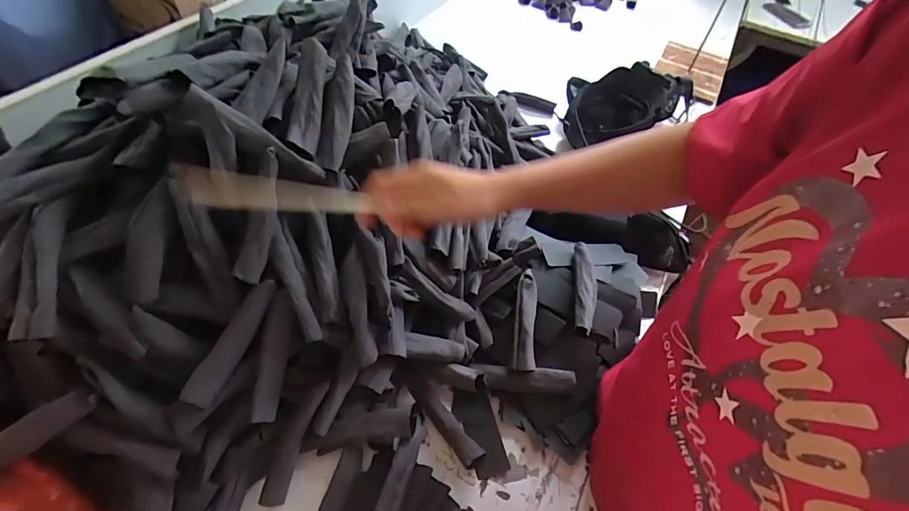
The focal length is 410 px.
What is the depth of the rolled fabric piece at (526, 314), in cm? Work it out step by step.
Edges: (526, 270), (524, 371)
Actual size ≈ 14.6 cm
Size in pixels = sqrt((526 - 524)^2 + (371 - 270)^2) = 101 px
Depth = focal length * actual size / size in pixels = 410 * 14.6 / 101 = 59.3 cm
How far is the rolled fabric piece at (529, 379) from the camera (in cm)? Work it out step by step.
Edges: (470, 368), (575, 374)
Actual size ≈ 14.6 cm
Size in pixels = sqrt((575 - 470)^2 + (374 - 368)^2) = 105 px
Depth = focal length * actual size / size in pixels = 410 * 14.6 / 105 = 57.0 cm
